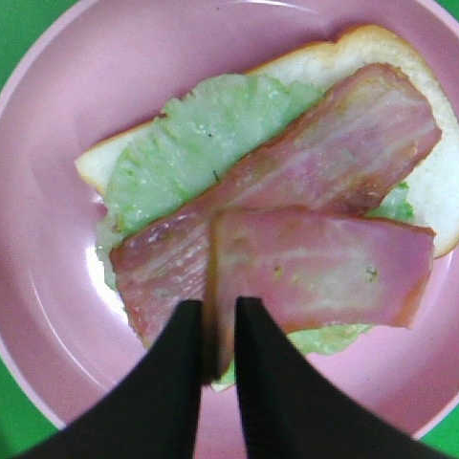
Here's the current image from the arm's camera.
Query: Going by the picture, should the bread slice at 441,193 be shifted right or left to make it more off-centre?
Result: right
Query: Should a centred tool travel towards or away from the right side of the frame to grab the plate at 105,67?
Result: away from
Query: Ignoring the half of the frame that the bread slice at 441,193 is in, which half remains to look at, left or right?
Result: left
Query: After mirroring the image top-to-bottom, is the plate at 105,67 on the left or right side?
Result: left
